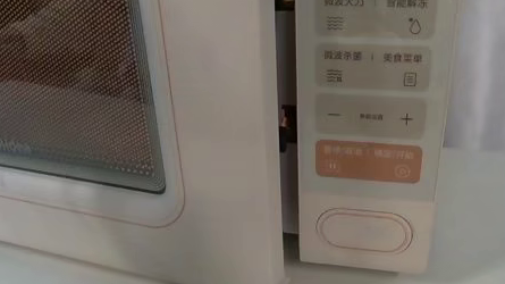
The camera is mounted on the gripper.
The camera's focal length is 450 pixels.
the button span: 57 millimeters
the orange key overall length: 58 millimeters
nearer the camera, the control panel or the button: the control panel
